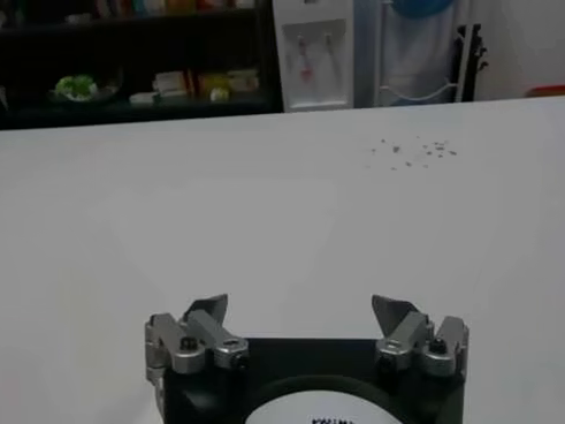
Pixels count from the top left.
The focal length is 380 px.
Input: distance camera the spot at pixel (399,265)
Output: Estimated at 0.329 meters.
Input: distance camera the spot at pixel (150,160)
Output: Estimated at 0.554 meters.
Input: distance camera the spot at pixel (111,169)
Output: Estimated at 0.543 meters.
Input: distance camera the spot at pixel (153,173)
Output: Estimated at 0.521 meters.
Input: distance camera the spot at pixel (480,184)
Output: Estimated at 0.412 meters.
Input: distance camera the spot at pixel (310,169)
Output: Estimated at 0.480 meters.
